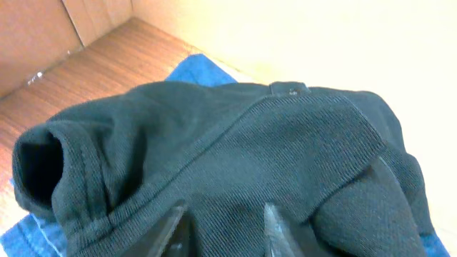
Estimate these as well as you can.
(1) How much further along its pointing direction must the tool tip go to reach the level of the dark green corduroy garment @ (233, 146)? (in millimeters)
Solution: Approximately 24 mm
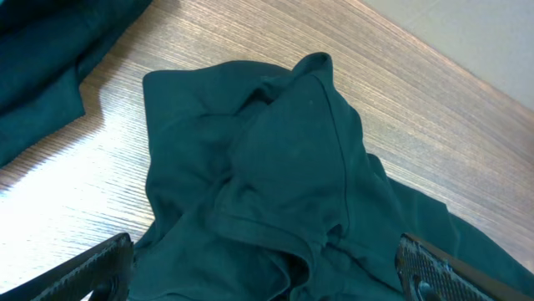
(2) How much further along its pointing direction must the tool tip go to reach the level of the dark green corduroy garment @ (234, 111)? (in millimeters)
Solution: Approximately 169 mm
